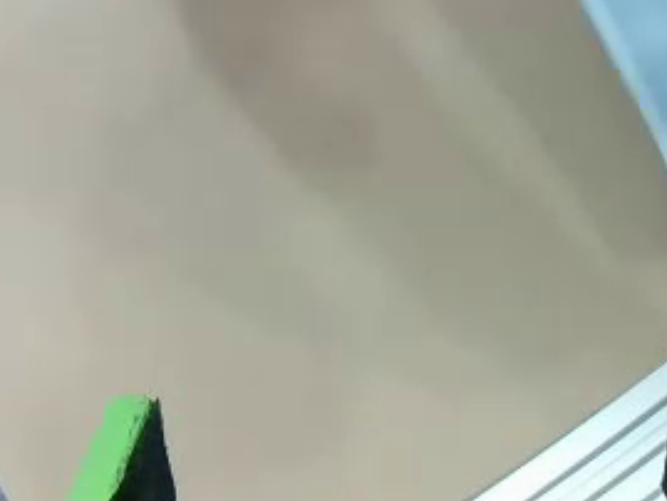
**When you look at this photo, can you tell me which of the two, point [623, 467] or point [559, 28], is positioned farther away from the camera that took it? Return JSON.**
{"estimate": "point [623, 467]"}

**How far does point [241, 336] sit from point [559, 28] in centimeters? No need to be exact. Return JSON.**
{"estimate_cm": 31}

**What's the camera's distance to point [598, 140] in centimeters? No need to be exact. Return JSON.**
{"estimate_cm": 61}

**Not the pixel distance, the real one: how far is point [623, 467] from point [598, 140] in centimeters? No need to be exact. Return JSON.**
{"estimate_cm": 29}

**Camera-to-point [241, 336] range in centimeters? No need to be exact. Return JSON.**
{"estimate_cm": 61}

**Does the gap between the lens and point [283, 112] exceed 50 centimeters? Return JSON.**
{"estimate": true}

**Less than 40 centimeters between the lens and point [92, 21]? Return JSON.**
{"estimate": false}

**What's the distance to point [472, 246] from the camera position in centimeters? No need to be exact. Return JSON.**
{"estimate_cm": 61}

